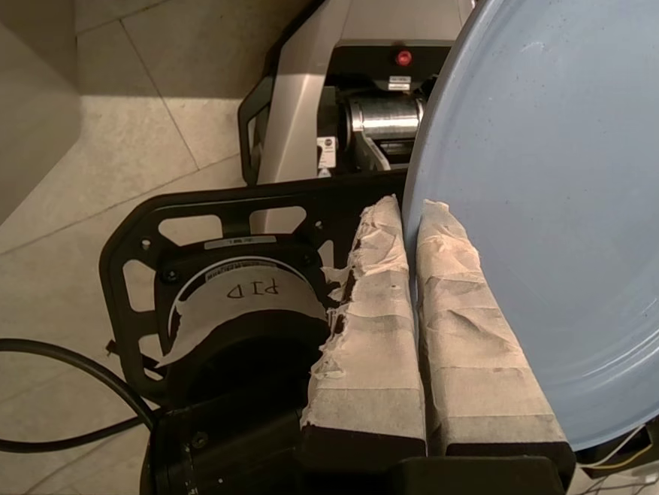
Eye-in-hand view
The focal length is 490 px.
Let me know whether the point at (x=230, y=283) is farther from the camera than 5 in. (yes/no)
yes

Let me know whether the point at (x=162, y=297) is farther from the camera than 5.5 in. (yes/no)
yes

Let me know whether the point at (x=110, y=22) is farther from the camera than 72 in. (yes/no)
no

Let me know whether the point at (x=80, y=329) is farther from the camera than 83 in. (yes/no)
no

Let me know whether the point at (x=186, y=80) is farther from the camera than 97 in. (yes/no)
no

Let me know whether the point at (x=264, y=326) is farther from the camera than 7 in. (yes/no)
yes

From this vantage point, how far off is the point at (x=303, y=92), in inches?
32.8 in

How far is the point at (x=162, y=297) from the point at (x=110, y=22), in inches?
33.9 in

